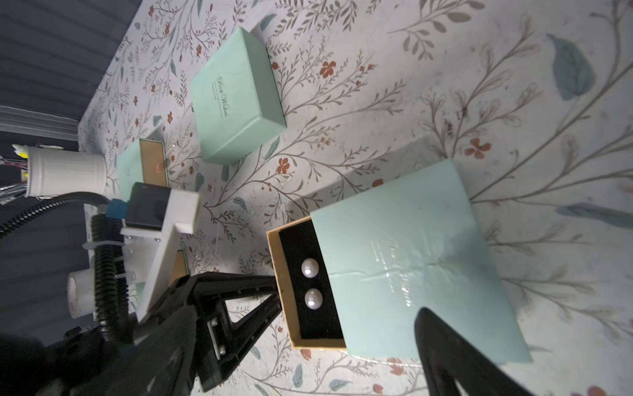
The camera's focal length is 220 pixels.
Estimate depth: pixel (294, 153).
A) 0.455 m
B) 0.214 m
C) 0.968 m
B
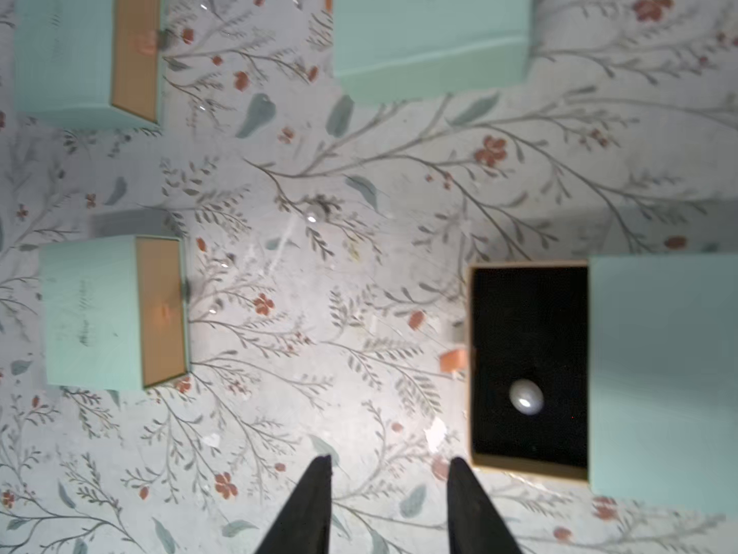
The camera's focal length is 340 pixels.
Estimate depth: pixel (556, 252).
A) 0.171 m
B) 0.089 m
A
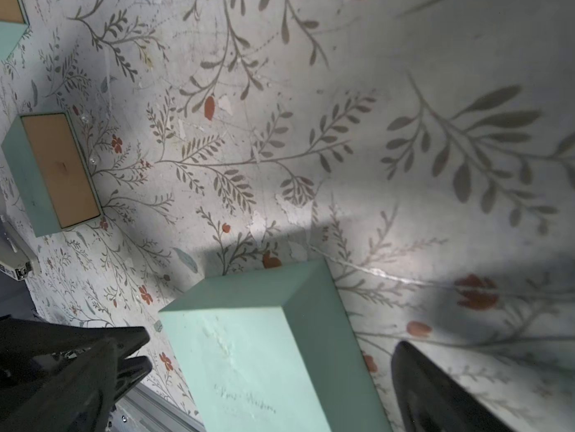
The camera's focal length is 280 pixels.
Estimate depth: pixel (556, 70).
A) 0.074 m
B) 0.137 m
A
